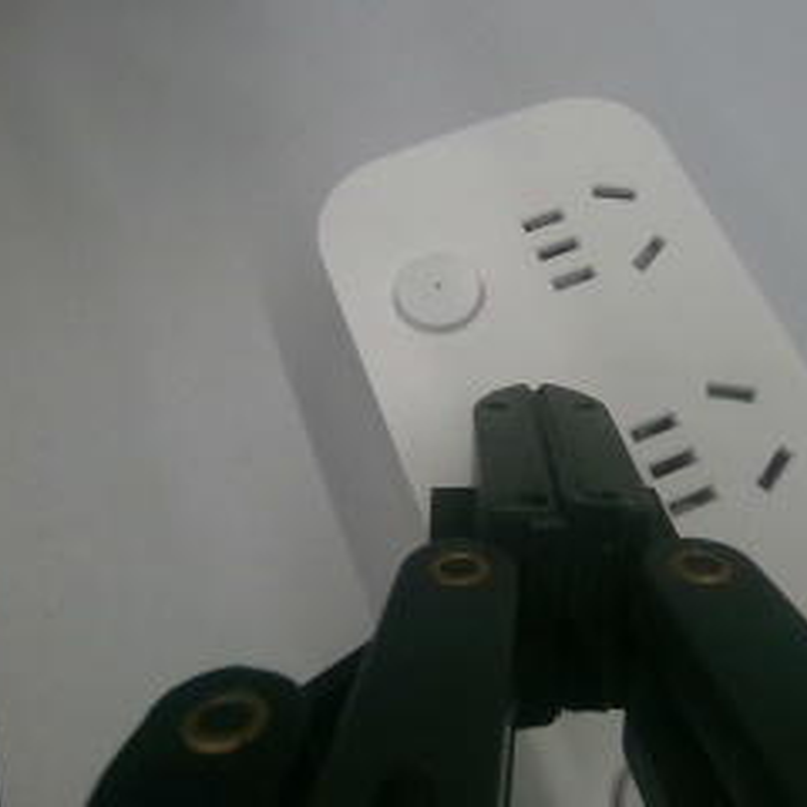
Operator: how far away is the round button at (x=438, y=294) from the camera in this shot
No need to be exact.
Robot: about 12 centimetres
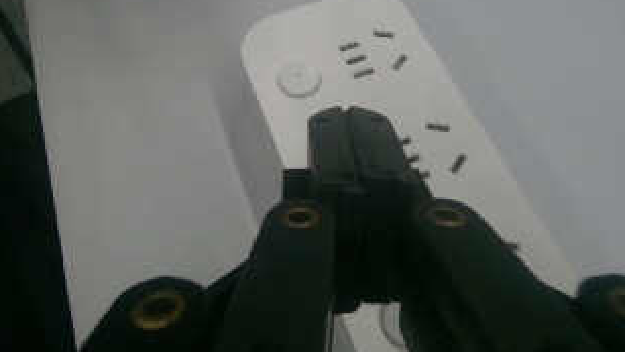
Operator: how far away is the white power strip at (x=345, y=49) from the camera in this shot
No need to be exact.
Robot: about 16 centimetres
